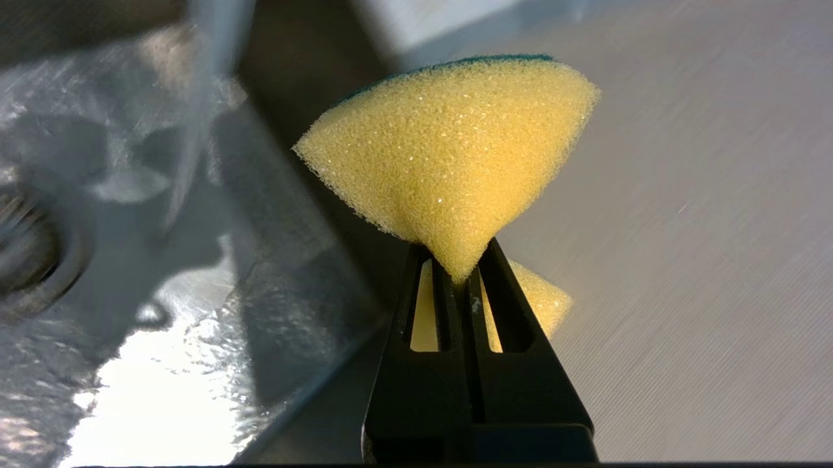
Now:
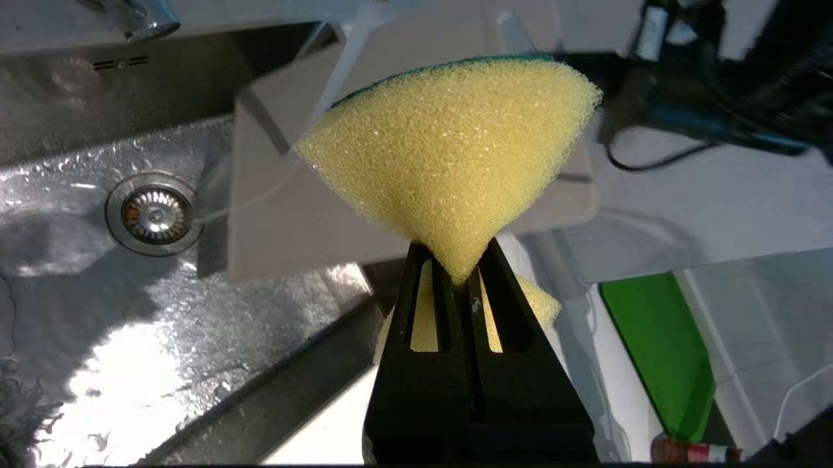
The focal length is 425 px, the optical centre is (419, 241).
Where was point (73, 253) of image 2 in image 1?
out of view
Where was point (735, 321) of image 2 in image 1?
out of view
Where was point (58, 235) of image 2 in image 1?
out of view
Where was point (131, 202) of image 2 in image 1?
out of view
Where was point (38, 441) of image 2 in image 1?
out of view
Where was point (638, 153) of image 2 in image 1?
out of view
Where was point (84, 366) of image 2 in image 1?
out of view
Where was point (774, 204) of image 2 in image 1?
out of view
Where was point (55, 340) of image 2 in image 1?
out of view
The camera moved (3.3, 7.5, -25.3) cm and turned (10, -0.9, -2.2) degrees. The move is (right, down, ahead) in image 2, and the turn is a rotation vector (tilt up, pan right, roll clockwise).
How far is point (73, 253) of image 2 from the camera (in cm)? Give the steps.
Same point in image 1: out of view, so can't triangulate
Estimated depth ≈ 49.8 cm
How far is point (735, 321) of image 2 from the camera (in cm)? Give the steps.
Same point in image 1: out of view, so can't triangulate
Estimated depth ≈ 95.0 cm
